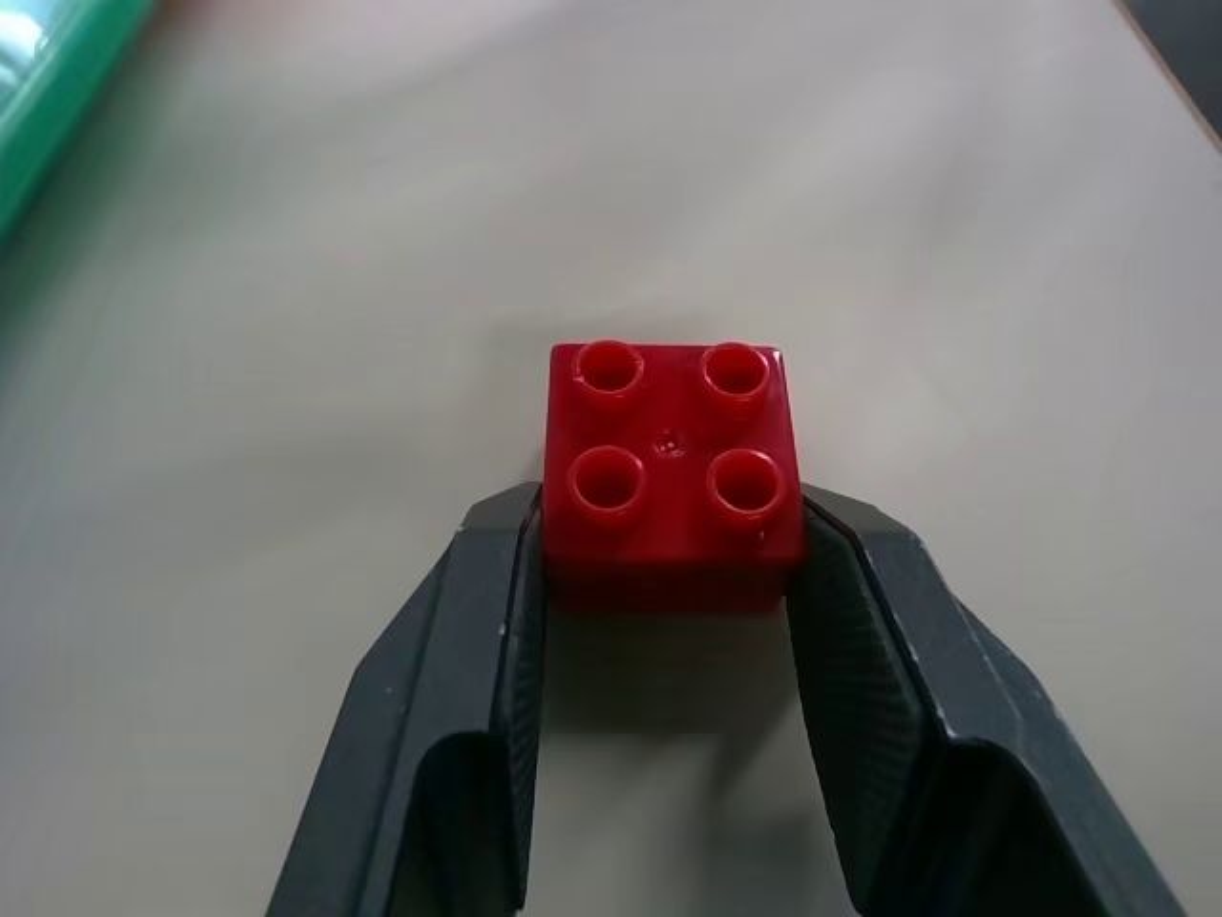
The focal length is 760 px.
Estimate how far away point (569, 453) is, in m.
0.086
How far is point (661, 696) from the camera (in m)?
0.097
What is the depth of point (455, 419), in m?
0.117
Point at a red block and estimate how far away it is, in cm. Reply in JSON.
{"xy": [673, 497], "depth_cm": 8.4}
